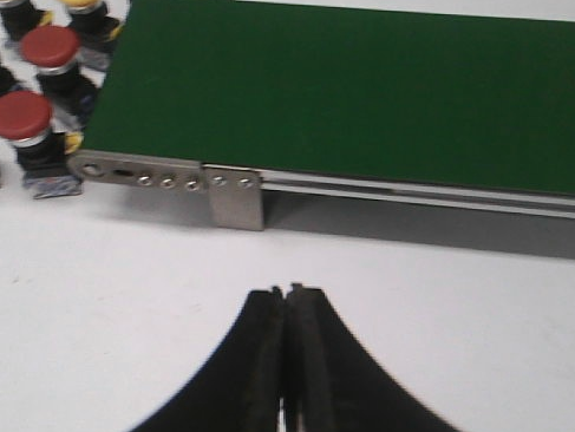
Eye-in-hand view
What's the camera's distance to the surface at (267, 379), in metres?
about 0.086 meters
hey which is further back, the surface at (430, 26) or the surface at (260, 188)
the surface at (430, 26)
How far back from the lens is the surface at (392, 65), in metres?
about 0.383 meters
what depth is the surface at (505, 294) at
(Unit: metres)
about 0.373 meters
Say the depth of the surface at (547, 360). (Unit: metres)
about 0.350 meters
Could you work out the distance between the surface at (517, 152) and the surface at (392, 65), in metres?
about 0.099 meters
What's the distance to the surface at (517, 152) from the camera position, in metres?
about 0.344 meters
